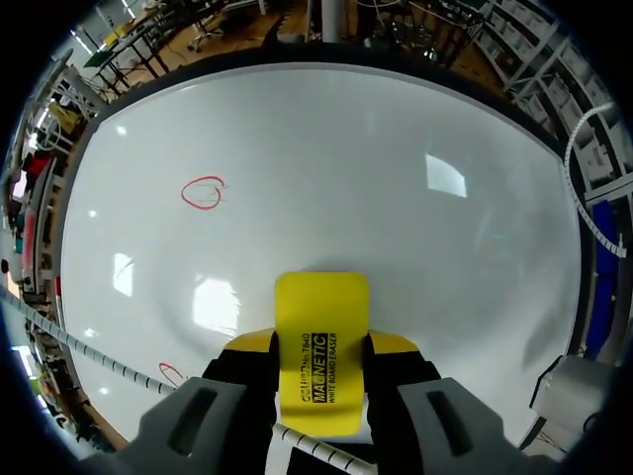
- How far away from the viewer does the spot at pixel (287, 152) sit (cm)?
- 14.2 centimeters
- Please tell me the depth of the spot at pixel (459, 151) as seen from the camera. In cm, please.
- 14.0 centimeters
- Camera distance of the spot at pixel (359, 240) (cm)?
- 13.3 centimeters
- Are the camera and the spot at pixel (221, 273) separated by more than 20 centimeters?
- no
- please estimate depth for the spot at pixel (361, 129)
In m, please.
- 0.143 meters
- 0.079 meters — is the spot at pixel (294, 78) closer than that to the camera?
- no
